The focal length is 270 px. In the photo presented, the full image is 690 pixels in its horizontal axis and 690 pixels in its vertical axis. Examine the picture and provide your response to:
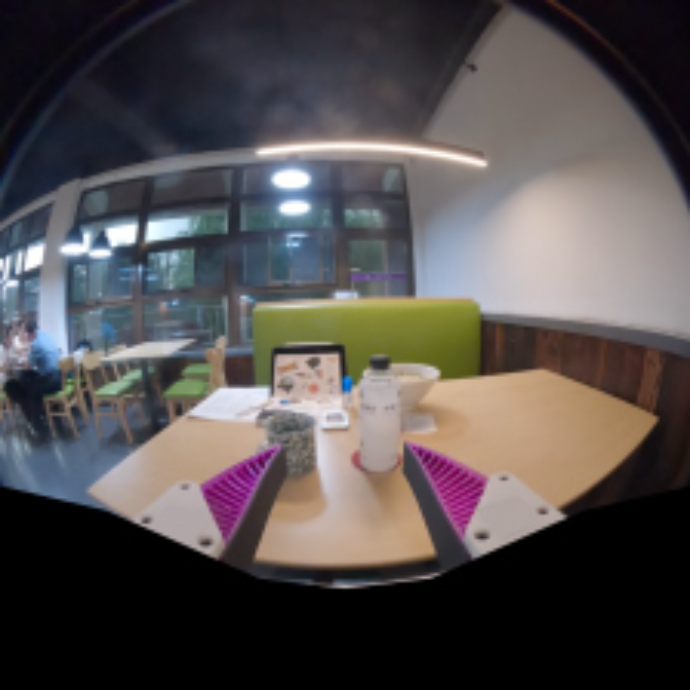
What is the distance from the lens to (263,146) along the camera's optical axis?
995mm

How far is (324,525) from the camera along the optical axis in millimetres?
285

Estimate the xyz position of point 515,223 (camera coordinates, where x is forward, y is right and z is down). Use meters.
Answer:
(1.274, 1.032, -0.733)

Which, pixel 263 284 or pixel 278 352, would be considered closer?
pixel 278 352

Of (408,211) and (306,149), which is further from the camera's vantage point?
(408,211)

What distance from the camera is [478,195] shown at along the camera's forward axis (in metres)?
1.615

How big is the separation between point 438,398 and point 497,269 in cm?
130.3

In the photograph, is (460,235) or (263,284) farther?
(263,284)

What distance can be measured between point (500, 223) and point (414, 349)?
105.9 centimetres

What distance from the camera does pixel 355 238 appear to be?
3214 mm

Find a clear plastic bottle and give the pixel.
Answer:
(377,420)

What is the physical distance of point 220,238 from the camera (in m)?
2.904

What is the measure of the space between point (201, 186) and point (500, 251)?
3475 millimetres

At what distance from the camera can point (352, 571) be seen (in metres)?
0.213

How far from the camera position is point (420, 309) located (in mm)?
1401

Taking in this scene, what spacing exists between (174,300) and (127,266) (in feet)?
2.935

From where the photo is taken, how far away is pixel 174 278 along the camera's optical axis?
282.4 cm

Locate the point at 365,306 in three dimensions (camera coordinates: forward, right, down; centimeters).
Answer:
(139.4, 9.5, -19.3)
